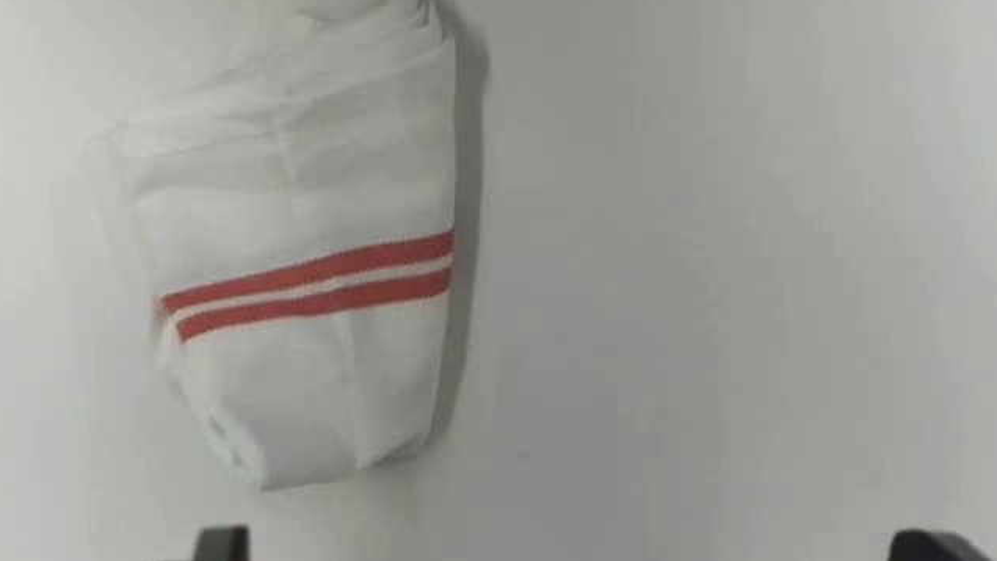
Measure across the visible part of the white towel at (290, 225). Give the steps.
Actual size ≈ 14.6 cm
Edge pixels: (108, 225), (452, 225)
Apparent size = 452 - 108 = 344 px
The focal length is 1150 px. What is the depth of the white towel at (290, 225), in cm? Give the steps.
Distance = focal length * actual size / apparent size = 1150 * 14.6 / 344 = 48.8 cm
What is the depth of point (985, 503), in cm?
48.6
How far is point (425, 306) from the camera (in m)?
0.463
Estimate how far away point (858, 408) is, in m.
0.479
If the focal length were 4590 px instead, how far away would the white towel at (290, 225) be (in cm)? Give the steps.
Distance = focal length * actual size / apparent size = 4590 * 14.6 / 344 = 194.8 cm
